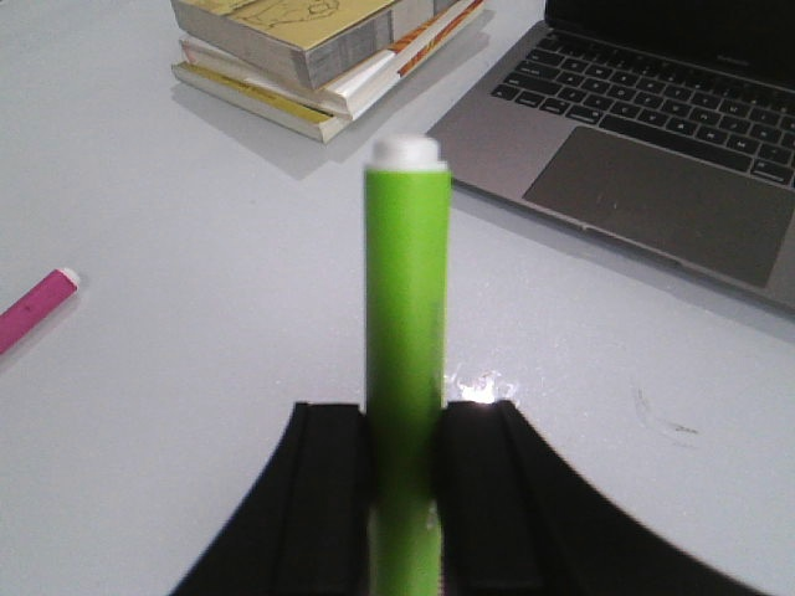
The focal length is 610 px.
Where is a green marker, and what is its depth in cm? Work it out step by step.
Position in the image: (406, 210)
Edge pixels: (367, 365), (442, 365)
Apparent size = 442 - 367 = 75 px
Actual size ≈ 1.3 cm
Depth = focal length × actual size / apparent size = 610 × 1.3 / 75 = 10.6 cm
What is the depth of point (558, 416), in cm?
28.6
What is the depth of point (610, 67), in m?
0.46
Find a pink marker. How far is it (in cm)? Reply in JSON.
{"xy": [62, 282], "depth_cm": 33.3}
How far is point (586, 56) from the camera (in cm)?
46.4
